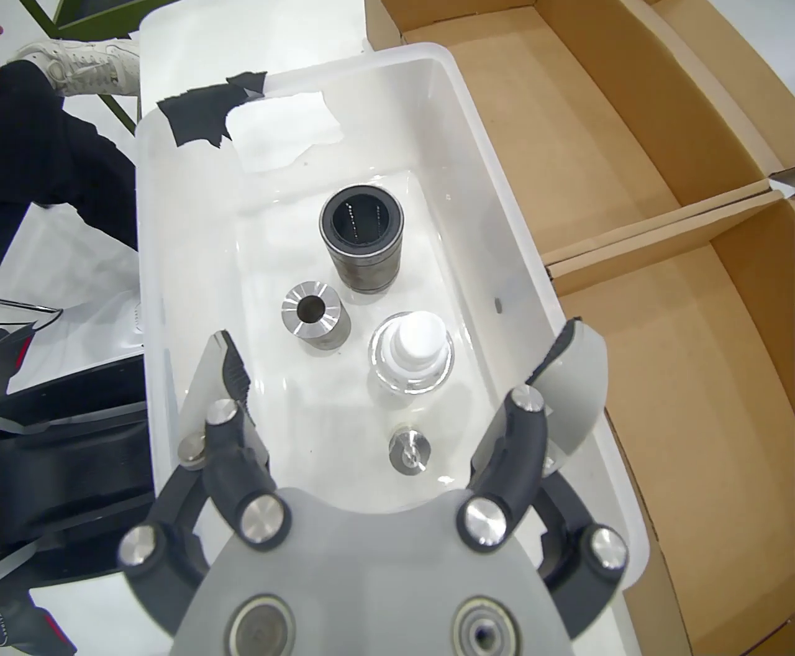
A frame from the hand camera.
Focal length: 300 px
[INFO] width across the small silver pin (centimeters): 2.5
[INFO] estimated depth of the small silver pin (centimeters): 17.1
